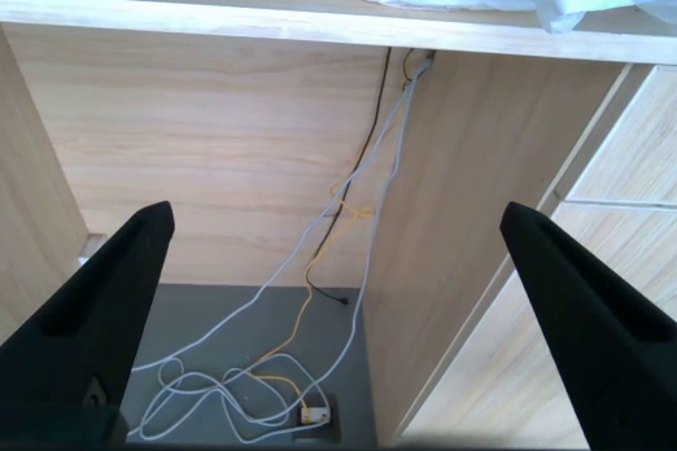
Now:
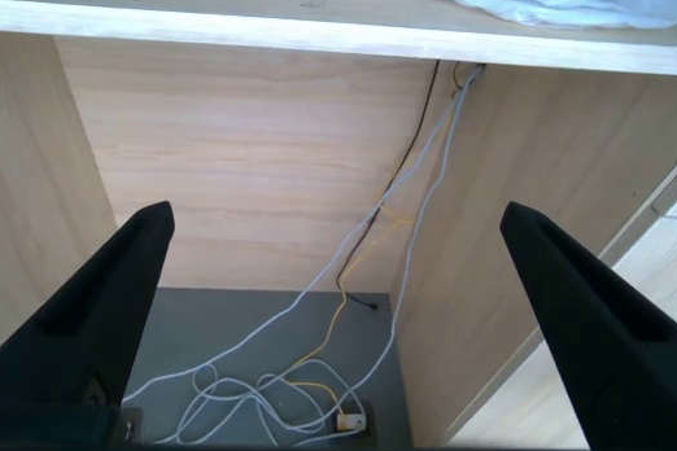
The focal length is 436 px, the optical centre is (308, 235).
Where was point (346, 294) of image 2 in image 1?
[314, 289]
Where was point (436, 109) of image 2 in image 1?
[390, 102]
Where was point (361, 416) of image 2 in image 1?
[325, 409]
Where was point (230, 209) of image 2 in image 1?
[194, 203]
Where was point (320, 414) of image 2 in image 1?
[284, 407]
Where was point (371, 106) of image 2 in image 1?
[326, 100]
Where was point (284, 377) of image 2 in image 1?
[250, 371]
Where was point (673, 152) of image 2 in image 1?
[572, 136]
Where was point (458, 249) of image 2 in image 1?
[411, 241]
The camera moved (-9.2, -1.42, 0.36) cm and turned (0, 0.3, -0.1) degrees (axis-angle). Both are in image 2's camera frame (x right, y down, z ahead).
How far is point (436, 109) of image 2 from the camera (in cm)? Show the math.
Match in image 1: (390, 102)
Lens distortion: small
Corrected for the turn = (390, 102) rotated by (0, -0.3, 0.1) degrees = (388, 102)
Parallax in x = 388 - 436 = -48 px
Pixels from centre = 388 - 308 = 80 px
Depth = (focal length * move right - pixels from centre * move ahead) / parallax = (436 * (-9.2) - 80 * 0.36) / (-48) = (-4011.2 - 28.8) / (-48) = -4040 / (-48) = 84.2 cm
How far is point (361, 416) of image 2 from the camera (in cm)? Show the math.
Match in image 1: (325, 409)
Lens distortion: small
Corrected for the turn = (325, 409) rotated by (0, -0.3, 0.1) degrees = (322, 409)
Parallax in x = 322 - 361 = -39 px
Pixels from centre = 322 - 308 = 14 px
Depth = (focal length * move right - pixels from centre * move ahead) / parallax = (436 * (-9.2) - 14 * 0.36) / (-39) = (-4011.2 - 5.04) / (-39) = -4016.24 / (-39) = 103.0 cm
